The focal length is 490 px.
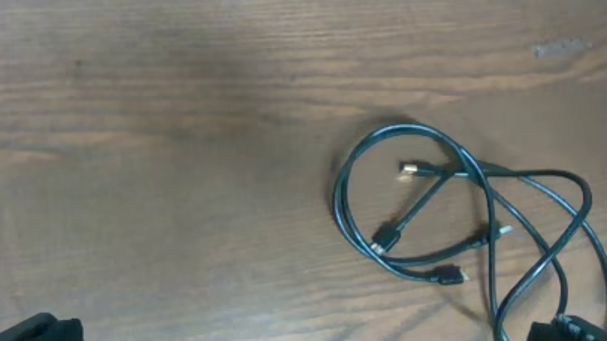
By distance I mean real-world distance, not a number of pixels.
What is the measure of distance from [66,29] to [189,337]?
0.934ft

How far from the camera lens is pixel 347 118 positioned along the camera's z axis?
1.489ft

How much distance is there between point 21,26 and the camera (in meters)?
0.42

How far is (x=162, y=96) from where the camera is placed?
1.391 ft

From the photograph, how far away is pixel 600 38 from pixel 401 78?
26.5 cm

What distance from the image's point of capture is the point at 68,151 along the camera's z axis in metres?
0.39

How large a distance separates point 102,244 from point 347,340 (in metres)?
0.21

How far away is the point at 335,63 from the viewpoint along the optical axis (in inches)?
18.53

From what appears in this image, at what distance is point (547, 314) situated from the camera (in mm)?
432

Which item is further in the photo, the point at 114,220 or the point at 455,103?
the point at 455,103

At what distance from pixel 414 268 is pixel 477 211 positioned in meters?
0.09

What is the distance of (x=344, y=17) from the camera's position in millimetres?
491

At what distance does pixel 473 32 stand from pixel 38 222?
45.3cm

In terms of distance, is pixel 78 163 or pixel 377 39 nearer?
pixel 78 163

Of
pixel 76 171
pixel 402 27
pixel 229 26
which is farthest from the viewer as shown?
pixel 402 27

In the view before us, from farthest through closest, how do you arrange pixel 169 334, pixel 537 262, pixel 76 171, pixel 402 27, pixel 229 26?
pixel 402 27 > pixel 229 26 > pixel 537 262 > pixel 76 171 > pixel 169 334

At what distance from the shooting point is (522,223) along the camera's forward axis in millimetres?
455

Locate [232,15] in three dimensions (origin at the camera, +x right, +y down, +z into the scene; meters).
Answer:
(-0.068, -0.148, 0.465)

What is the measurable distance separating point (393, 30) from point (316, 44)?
8.6 cm

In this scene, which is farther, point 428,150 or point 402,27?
point 402,27

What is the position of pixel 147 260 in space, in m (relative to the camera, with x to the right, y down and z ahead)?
(-0.121, 0.070, 0.378)

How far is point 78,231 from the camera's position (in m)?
0.38

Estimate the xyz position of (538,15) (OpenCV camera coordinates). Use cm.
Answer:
(26.7, -17.5, 54.6)
